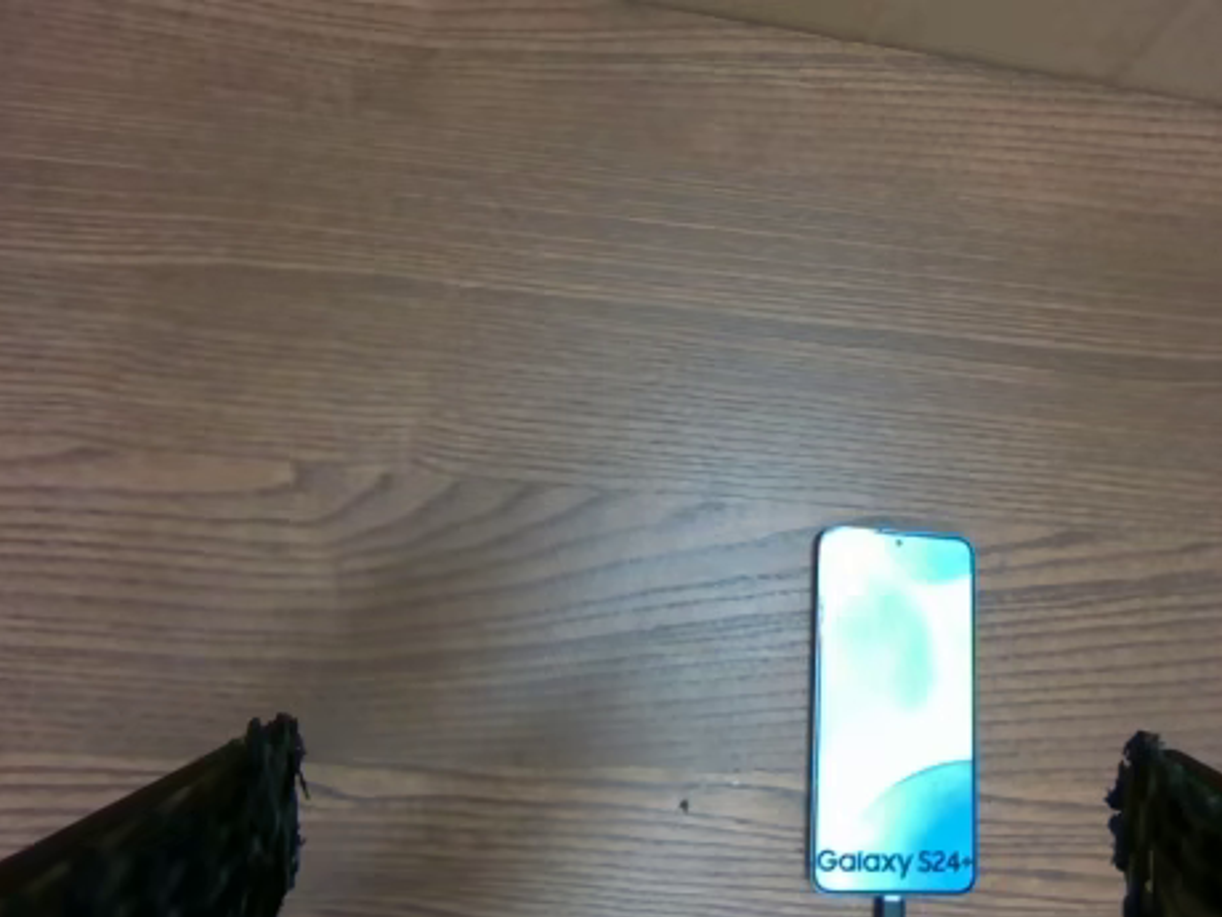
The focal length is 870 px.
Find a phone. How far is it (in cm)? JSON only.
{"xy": [893, 575], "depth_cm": 39.4}
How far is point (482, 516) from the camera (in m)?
0.376
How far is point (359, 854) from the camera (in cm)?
34.2
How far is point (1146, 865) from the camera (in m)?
0.093
